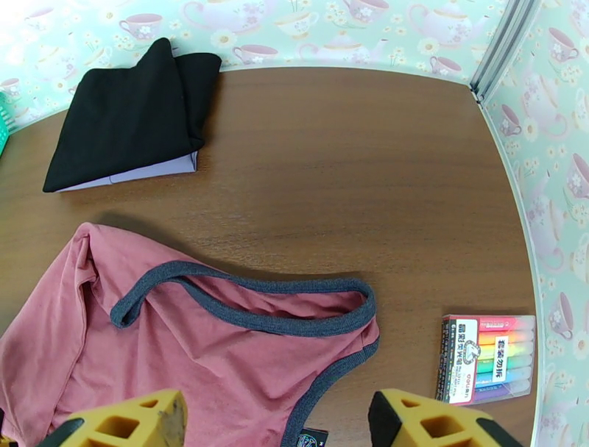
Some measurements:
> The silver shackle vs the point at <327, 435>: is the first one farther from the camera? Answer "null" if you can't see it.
null
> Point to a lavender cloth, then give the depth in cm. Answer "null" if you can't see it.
<147, 170>, 33.7 cm
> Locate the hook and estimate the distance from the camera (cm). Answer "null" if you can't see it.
null
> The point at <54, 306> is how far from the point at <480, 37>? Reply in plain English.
The real-world distance between the point at <480, 37> and the point at <54, 306> is approximately 73.7 cm.
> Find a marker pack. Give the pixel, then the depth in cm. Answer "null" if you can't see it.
<485, 359>, 25.1 cm
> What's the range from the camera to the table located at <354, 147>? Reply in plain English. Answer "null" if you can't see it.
The z-distance from the camera to the table located at <354, 147> is 34.9 cm.
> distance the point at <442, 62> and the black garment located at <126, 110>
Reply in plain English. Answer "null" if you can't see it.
The point at <442, 62> and the black garment located at <126, 110> are 49.5 cm apart.
